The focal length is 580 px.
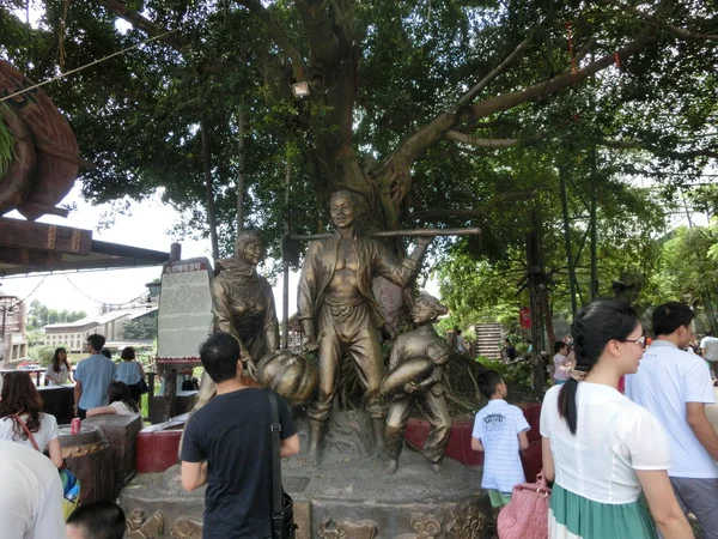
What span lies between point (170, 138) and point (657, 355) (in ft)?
25.1

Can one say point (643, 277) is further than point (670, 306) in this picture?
Yes

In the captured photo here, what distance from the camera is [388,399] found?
4.53 metres

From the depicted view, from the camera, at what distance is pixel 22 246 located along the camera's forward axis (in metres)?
2.73

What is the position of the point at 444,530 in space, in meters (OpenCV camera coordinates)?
(0.58, 1.78, 3.94)

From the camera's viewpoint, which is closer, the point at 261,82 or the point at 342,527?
the point at 342,527

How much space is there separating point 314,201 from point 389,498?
5452 mm

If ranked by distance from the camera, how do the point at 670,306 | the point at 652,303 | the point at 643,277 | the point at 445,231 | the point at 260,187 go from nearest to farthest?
the point at 670,306 → the point at 445,231 → the point at 260,187 → the point at 643,277 → the point at 652,303

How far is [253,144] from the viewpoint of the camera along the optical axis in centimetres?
843

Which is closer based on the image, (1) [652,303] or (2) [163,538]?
(2) [163,538]

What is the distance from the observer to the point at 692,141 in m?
7.84

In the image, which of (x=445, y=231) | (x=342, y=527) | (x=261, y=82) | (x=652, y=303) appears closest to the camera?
(x=342, y=527)

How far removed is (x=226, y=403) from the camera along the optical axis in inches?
93.5

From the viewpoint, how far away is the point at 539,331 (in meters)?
12.0

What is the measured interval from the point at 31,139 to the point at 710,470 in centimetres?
376

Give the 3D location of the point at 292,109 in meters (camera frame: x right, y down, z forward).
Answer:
(-0.76, -1.83, 6.59)

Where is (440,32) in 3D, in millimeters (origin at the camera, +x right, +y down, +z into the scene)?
(1162, -3352, 8172)

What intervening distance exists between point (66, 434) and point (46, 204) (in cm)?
220

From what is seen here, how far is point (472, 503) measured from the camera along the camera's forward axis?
4.04m

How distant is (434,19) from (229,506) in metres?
6.56

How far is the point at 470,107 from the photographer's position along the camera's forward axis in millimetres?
7902

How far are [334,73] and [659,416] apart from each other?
20.3 ft

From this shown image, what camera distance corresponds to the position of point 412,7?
5.59 metres
